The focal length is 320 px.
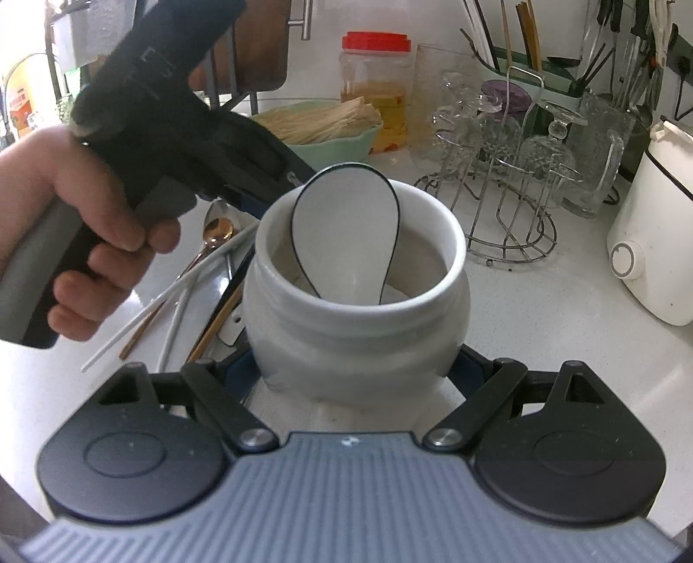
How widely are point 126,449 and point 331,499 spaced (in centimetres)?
4.0

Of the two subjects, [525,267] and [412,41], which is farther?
[412,41]

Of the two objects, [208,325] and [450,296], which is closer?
[450,296]

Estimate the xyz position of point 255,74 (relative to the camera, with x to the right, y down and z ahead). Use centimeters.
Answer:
(-13.4, -27.2, 37.0)

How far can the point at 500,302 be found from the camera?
240mm

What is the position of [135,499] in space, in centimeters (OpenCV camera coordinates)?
(-3.5, 3.7, 3.2)

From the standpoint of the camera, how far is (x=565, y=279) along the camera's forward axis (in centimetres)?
26.2

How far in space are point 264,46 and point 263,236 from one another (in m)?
0.407

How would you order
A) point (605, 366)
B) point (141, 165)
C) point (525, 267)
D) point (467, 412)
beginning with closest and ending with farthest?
point (467, 412) < point (141, 165) < point (605, 366) < point (525, 267)

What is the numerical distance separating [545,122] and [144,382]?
0.390m

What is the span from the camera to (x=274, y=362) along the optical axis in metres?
0.087

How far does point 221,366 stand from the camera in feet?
0.303

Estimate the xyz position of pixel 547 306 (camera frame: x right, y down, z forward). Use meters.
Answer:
(0.168, 0.031, 0.237)

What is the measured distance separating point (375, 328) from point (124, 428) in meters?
0.062

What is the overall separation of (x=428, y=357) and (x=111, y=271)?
0.133 meters

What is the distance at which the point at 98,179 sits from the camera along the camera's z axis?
9.2 centimetres

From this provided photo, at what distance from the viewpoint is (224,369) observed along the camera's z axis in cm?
9.2

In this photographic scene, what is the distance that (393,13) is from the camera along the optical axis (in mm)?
355

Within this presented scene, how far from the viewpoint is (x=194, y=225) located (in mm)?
295

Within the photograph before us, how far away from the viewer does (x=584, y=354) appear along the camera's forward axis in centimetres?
20.1

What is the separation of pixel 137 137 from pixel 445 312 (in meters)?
0.130

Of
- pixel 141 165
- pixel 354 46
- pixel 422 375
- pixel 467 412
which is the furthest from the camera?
pixel 354 46

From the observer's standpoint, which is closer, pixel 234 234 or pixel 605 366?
pixel 605 366
